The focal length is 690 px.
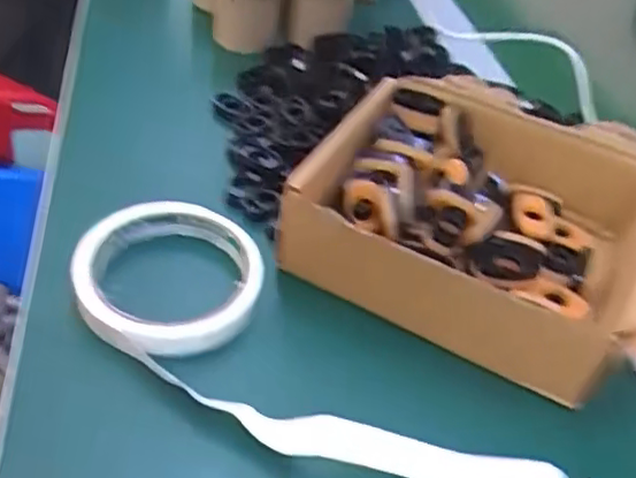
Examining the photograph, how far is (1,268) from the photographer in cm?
97.7

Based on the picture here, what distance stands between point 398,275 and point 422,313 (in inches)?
0.94

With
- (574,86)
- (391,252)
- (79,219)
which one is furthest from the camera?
(79,219)

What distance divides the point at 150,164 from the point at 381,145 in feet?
1.808

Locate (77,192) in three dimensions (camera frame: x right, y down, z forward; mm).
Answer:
(-357, -68, 995)

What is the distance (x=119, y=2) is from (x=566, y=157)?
49.0 centimetres

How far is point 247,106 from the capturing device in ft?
1.485

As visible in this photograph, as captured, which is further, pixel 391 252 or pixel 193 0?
pixel 193 0

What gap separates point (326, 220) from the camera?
33.3 cm

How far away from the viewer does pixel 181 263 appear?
375 millimetres

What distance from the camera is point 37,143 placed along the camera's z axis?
1.297 metres

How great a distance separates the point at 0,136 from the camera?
1.308 m

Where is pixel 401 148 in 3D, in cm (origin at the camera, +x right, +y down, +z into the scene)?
(4.6, -5.1, 38.8)

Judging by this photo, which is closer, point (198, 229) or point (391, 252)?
point (391, 252)

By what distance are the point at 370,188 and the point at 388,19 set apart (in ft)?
0.839

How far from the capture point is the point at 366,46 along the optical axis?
0.523m

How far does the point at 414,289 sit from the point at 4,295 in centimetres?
85.8

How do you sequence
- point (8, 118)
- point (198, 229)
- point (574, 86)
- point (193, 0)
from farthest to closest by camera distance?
1. point (8, 118)
2. point (193, 0)
3. point (574, 86)
4. point (198, 229)

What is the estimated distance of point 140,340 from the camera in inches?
11.99

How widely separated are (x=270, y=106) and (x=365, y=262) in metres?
0.174

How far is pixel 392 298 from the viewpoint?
0.340 metres

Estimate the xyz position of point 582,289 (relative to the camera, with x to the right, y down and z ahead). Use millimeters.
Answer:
(137, 26, 372)

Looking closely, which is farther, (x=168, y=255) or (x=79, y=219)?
(x=79, y=219)
